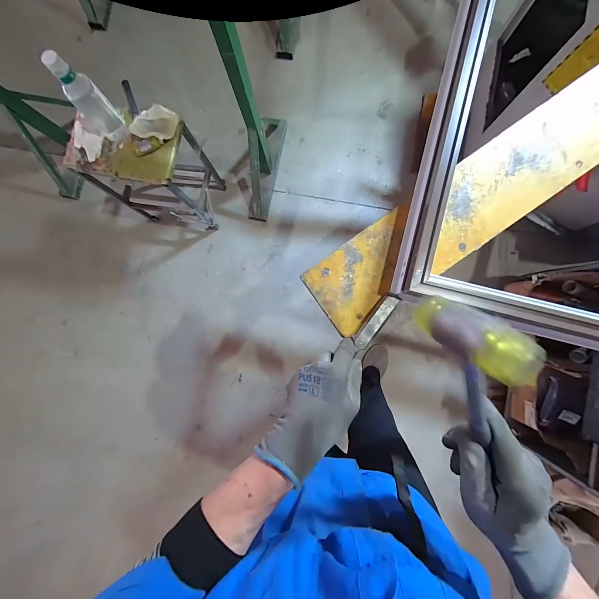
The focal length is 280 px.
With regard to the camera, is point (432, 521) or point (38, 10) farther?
point (38, 10)

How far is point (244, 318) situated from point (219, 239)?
0.408 metres

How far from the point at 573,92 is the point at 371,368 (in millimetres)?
1026

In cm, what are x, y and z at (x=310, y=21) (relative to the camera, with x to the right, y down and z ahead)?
(5.4, -140.7, 139.6)

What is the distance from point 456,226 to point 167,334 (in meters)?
1.360

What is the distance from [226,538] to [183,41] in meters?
1.720

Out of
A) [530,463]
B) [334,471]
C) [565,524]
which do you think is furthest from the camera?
[565,524]

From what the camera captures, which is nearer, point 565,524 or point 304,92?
point 565,524

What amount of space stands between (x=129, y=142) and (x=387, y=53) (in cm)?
136.7

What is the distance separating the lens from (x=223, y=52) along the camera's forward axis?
27.37 inches

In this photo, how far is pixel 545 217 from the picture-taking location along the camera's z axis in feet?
4.157

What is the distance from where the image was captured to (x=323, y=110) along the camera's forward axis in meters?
1.381

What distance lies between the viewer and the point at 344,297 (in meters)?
0.413

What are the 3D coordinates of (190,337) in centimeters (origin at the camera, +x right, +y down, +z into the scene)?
(-55.6, 19.2, 140.7)

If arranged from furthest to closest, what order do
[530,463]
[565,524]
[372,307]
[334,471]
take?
[565,524] > [334,471] > [372,307] > [530,463]

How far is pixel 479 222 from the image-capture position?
40.5 cm

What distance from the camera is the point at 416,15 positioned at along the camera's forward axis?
59.40 inches

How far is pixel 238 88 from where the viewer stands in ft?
2.654

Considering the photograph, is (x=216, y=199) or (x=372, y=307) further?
(x=216, y=199)

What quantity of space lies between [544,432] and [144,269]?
1.821 meters

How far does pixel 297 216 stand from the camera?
1.360 meters

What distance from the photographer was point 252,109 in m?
0.907

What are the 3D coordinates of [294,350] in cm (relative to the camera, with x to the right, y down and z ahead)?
(-2.5, 25.7, 138.6)
